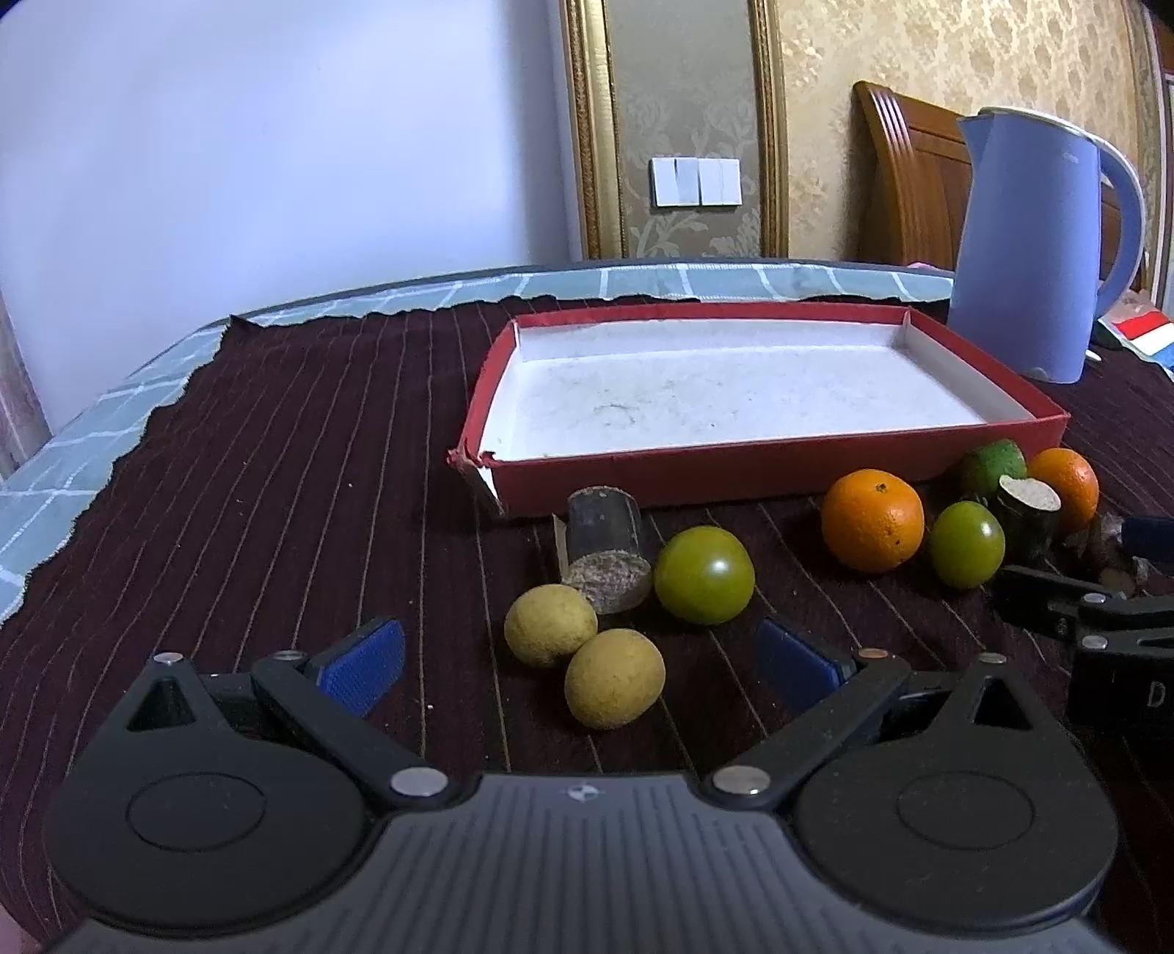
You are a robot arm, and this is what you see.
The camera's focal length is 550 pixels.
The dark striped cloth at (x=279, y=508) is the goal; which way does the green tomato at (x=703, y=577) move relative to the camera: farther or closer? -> farther
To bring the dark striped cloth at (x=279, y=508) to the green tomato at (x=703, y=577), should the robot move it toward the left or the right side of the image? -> right
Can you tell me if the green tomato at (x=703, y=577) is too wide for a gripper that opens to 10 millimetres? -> yes
